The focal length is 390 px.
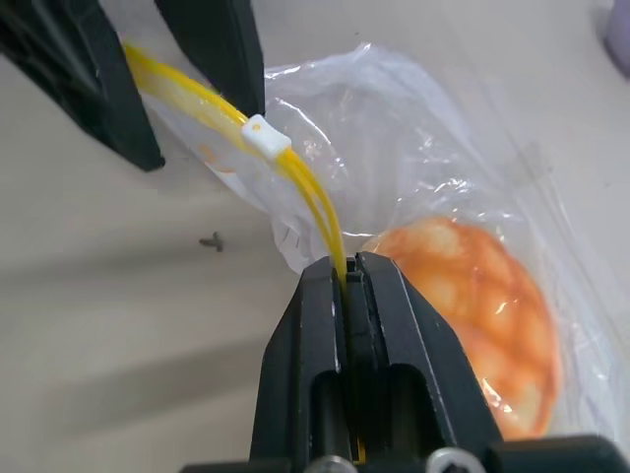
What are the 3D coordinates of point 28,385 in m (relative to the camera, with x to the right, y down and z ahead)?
(-0.079, 0.043, 0.108)

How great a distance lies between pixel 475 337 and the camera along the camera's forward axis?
4.58 inches

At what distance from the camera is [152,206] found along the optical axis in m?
0.14

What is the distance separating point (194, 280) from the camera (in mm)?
136

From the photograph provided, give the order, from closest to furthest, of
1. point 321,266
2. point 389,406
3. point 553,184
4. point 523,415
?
point 389,406
point 321,266
point 523,415
point 553,184

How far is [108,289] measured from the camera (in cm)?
12.6

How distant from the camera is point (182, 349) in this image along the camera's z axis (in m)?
0.13

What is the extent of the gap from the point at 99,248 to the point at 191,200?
0.04 metres

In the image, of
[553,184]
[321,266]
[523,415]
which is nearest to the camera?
[321,266]

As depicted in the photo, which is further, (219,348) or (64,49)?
(219,348)

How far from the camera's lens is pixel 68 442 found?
10.5cm

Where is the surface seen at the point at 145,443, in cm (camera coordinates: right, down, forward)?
(-4.8, 6.1, 11.2)

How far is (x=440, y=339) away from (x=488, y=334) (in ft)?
0.21

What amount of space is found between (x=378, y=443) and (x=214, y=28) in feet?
0.36

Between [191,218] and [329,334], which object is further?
[191,218]

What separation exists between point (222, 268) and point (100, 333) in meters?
0.04

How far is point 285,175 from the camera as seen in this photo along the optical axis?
8.9 centimetres

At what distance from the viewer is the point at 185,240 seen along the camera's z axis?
0.14 metres

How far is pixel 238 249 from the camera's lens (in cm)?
14.5

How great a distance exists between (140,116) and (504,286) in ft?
0.38

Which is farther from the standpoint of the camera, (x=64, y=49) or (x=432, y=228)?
(x=432, y=228)

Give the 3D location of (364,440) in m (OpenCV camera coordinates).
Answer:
(0.009, 0.034, 0.062)

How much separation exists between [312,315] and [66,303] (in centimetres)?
9.1
